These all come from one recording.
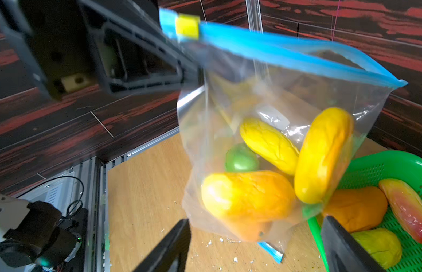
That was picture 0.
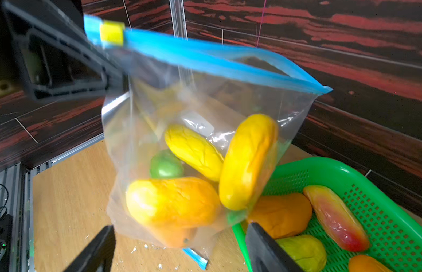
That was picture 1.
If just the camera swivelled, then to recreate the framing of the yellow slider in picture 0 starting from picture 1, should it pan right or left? left
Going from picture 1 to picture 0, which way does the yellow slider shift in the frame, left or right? right
